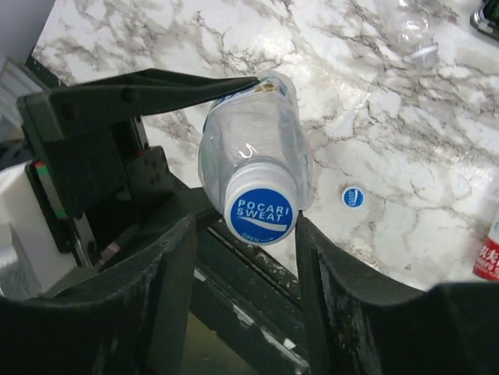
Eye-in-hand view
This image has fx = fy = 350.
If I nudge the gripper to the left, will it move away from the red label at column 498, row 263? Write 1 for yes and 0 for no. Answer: 1
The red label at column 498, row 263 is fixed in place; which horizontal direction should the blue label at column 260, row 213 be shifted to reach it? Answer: right
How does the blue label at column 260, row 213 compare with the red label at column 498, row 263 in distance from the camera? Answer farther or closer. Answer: closer
